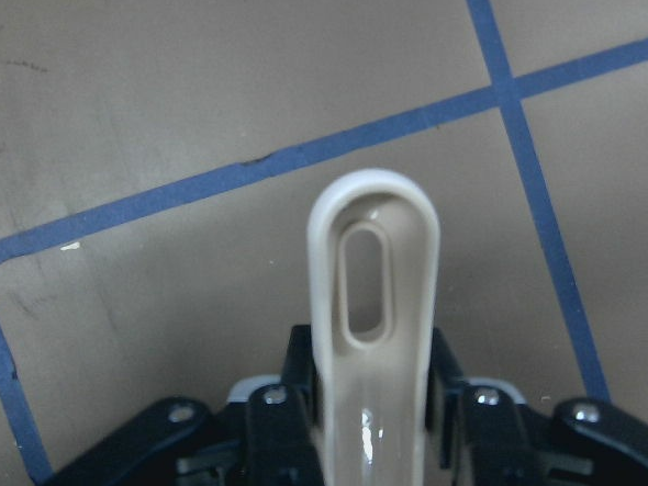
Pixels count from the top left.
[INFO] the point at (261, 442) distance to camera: 89 mm
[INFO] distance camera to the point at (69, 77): 211 mm
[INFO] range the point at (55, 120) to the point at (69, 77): 19 mm
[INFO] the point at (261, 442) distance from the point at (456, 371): 55 mm
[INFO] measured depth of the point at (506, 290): 219 mm
